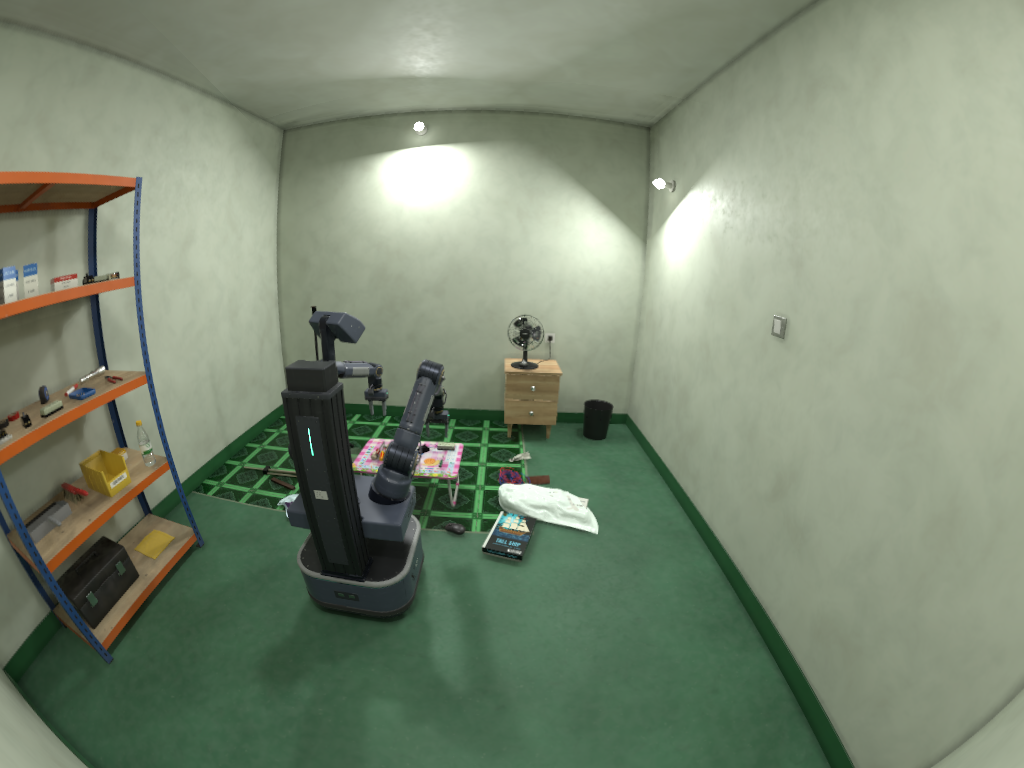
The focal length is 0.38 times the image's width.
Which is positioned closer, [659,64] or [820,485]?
[820,485]

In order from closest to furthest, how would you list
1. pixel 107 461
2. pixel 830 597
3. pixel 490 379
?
pixel 830 597, pixel 107 461, pixel 490 379

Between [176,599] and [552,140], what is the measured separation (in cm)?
374.7

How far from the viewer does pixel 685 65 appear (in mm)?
1474

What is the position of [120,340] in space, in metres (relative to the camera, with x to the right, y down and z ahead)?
(-2.042, -0.227, 1.259)

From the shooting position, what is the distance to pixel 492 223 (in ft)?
9.218

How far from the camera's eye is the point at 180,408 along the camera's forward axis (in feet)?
5.851

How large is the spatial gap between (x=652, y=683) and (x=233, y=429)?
301.9 cm

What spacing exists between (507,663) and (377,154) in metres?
3.382

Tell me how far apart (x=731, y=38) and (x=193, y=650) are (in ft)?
11.649

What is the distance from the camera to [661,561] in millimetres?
1685

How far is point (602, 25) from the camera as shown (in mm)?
1250

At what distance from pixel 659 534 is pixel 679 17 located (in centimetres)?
260.7

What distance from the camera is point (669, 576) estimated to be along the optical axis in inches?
62.20

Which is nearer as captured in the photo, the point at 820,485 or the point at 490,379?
the point at 820,485

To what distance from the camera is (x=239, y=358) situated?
2433mm

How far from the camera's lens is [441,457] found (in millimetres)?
2146

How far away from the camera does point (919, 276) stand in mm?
608

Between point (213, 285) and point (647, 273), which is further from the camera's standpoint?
point (647, 273)

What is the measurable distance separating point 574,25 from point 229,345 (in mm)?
2967

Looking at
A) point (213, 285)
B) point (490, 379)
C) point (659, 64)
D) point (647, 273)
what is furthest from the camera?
point (490, 379)

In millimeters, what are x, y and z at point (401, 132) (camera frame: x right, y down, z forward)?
(-884, -2012, 2546)

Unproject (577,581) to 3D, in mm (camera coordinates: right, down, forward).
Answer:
(298, 898, 1581)
